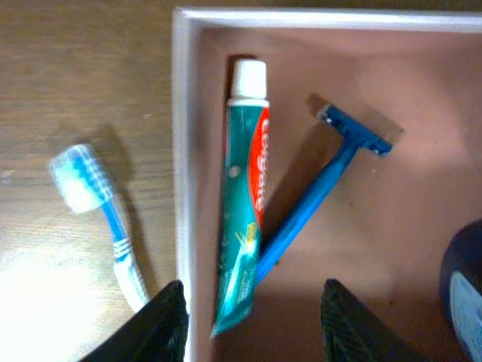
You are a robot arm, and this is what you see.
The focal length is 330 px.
In the pointing direction, the distance still to close between the jaws and the toothpaste tube located at x=248, y=105 is 3.9 in.
The straight-line distance between the gripper tips and the blue razor located at x=359, y=137 is 4.7 in.
